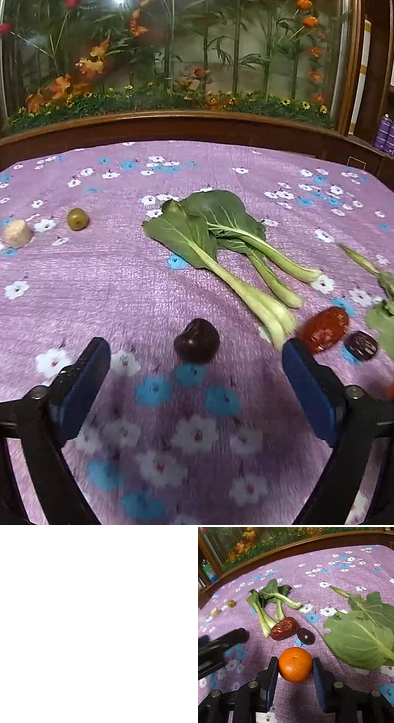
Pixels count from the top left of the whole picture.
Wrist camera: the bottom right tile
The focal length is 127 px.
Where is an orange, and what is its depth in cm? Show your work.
Position in the image: (296, 664)
Endpoints: (278, 665), (312, 665)
Apparent span = 312 − 278 = 34 px
Actual span ≈ 3.1 cm
Distance from the camera = focal length × actual span ÷ apparent span = 127 × 3.1 ÷ 34 = 11.6 cm
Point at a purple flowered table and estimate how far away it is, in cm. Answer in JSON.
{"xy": [365, 681], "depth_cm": 11.1}
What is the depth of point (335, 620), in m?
0.176
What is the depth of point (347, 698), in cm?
6.3
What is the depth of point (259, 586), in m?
0.393
